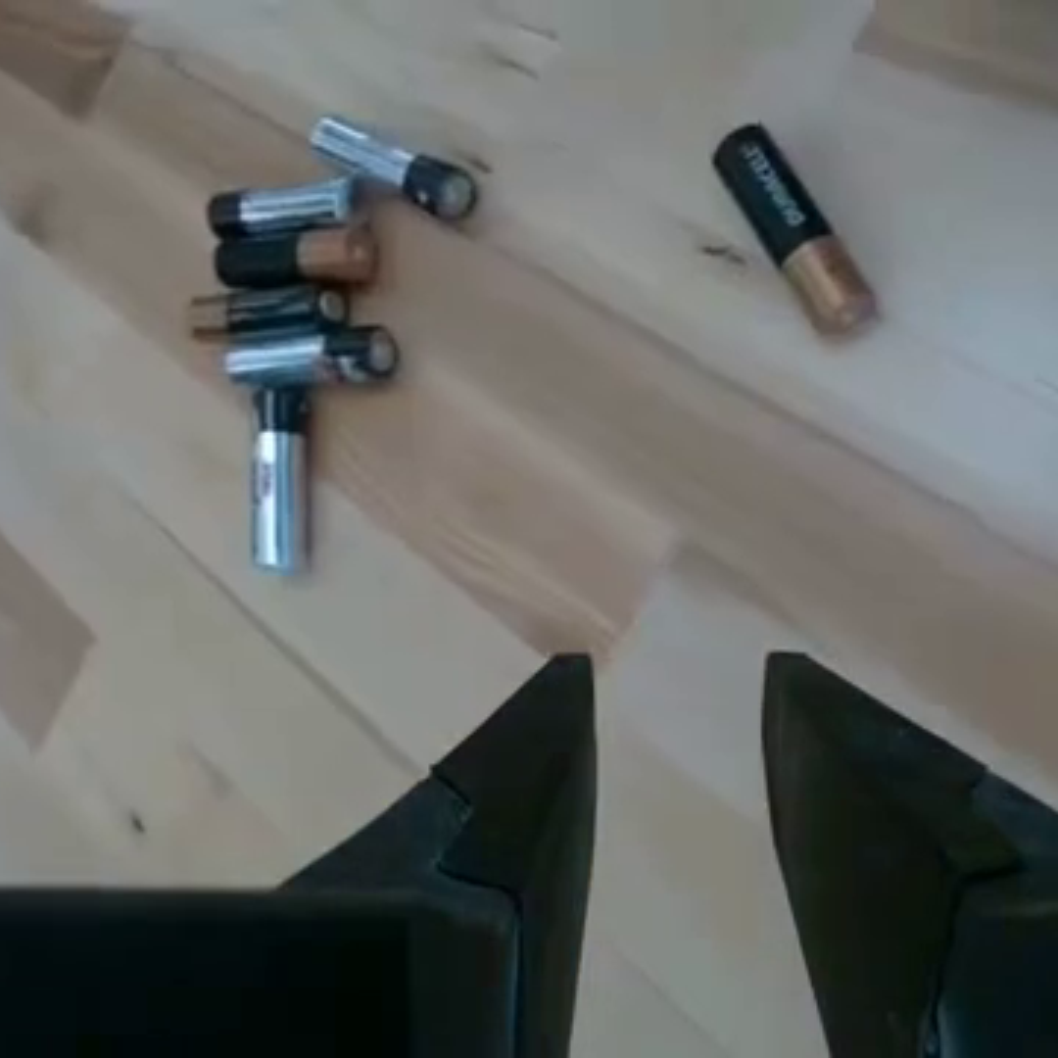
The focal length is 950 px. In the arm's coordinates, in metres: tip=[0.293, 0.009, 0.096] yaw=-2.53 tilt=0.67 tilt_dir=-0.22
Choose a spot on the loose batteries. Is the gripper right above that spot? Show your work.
Loose batteries: at (292, 268)
Going straight down, the gripper lands at: (862, 681)
Error right in the image ≈ -0.145 m
Error up in the image ≈ 0.109 m
Image right, in the arm's axes = (cos(yaw), sin(yaw)) = (cos(-2.53), sin(-2.53)) = (-0.819, -0.574)
Image up, in the arm's axes = (-sin(yaw), cos(yaw)) = (0.574, -0.819)
Move = error right × image right + error up × image up = -0.145 × (-0.819, -0.574) + 0.109 × (0.574, -0.819) = (0.181, -0.006) m
New position = tip + move = (0.293, 0.009) + (0.181, -0.006) = (0.474, 0.003) m
Distance to move = √(0.181² + (-0.006)²) = 0.181 m
Lined up (within 0.02 m)? 0.181 ≥ 0.02, so no
